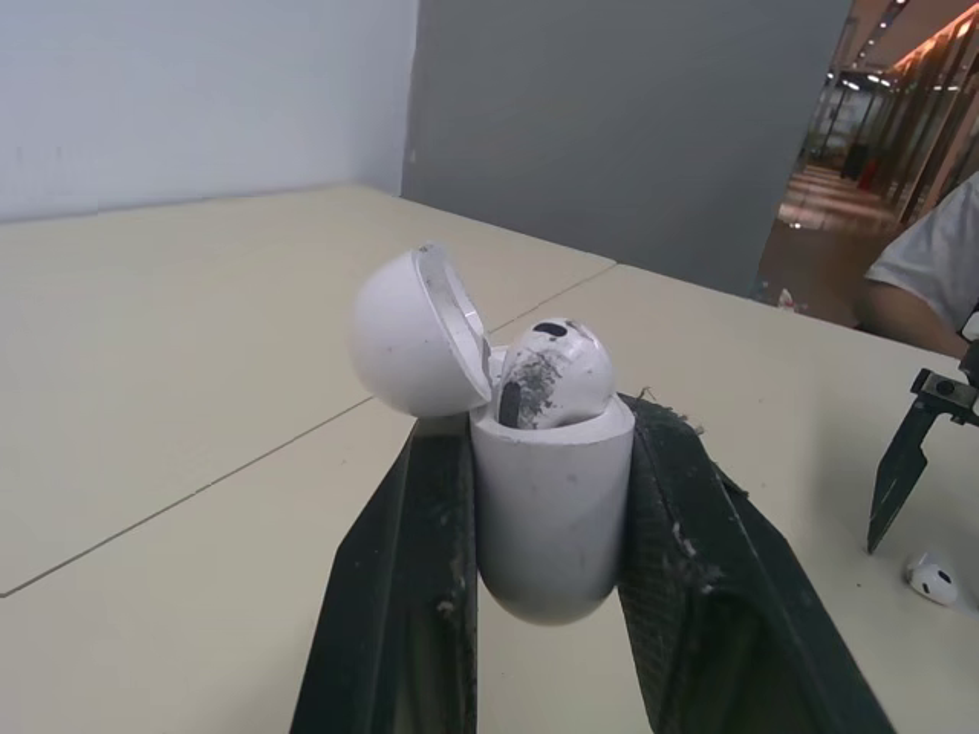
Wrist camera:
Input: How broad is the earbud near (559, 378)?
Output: Around 0.5 in, I'd say.
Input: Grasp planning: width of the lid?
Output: My estimate is 0.6 in.
